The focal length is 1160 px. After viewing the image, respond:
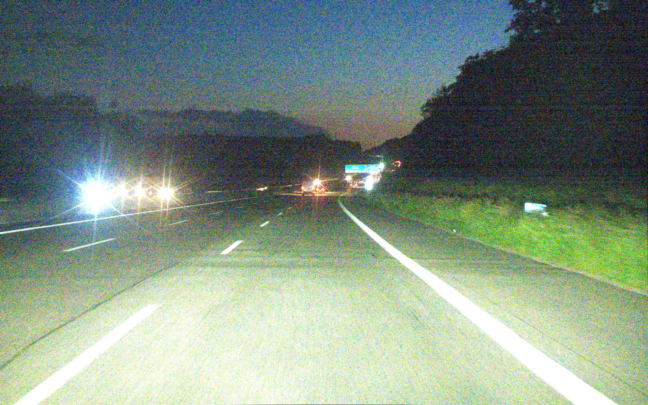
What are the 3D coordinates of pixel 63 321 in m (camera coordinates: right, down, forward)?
(-2.88, 1.36, 12.89)

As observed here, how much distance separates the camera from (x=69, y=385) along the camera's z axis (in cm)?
876

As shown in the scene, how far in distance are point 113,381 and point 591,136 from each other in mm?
36519

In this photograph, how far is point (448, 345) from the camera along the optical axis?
1137 centimetres

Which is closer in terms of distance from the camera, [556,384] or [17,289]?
[556,384]

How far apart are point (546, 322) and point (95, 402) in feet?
22.3

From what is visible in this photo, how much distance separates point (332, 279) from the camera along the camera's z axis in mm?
18619

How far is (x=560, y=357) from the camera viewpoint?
10.6 m

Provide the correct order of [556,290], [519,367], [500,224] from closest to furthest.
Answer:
1. [519,367]
2. [556,290]
3. [500,224]

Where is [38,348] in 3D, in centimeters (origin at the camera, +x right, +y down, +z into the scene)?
(-265, 140, 1085)

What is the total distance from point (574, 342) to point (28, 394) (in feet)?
18.7

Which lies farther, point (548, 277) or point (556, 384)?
point (548, 277)

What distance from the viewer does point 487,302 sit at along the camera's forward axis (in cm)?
1561

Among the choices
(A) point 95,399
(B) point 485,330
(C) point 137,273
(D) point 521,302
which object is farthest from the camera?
(C) point 137,273

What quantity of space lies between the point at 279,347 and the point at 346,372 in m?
1.61

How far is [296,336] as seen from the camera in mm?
11793

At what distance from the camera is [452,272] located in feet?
68.6

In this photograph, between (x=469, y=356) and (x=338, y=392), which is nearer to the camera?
(x=338, y=392)

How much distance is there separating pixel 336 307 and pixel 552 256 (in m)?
11.2

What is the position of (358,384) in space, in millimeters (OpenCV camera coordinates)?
(282, 1437, 9001)

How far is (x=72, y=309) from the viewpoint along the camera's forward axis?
46.2 ft

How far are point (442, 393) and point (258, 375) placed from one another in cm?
156

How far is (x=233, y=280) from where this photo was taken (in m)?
18.3
